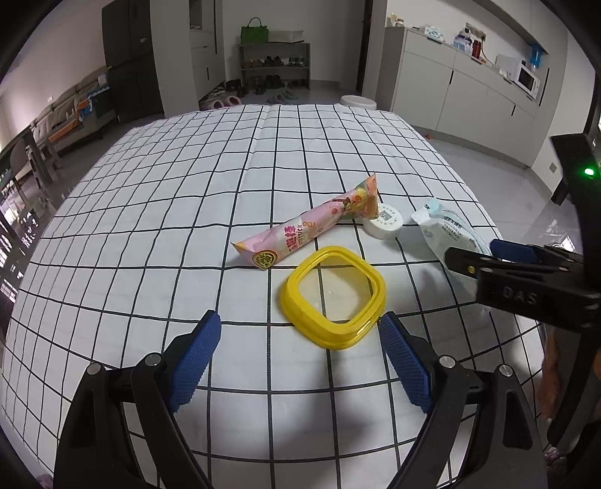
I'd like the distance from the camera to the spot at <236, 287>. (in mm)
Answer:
168 millimetres
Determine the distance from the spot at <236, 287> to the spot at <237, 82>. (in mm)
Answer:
2934 millimetres
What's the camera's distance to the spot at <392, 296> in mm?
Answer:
168 millimetres
